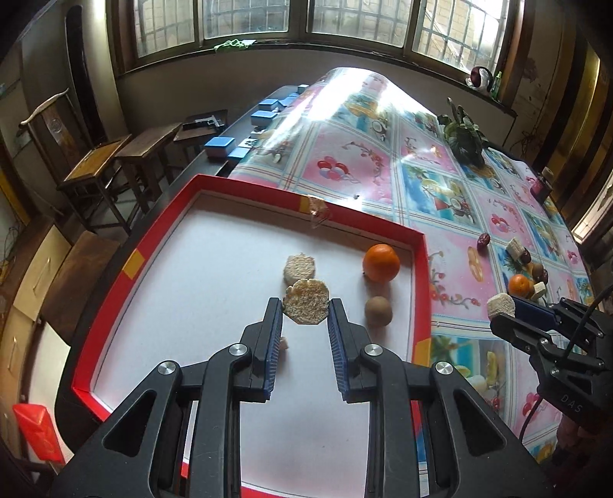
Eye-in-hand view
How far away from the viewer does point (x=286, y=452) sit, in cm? 12.3 centimetres
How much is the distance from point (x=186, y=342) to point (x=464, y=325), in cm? 26.3 centimetres
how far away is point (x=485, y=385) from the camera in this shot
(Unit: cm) 15.3 centimetres
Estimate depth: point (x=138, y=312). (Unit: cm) 17.1 centimetres
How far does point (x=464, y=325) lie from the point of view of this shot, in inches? 7.7 inches
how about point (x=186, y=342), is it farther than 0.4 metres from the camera no
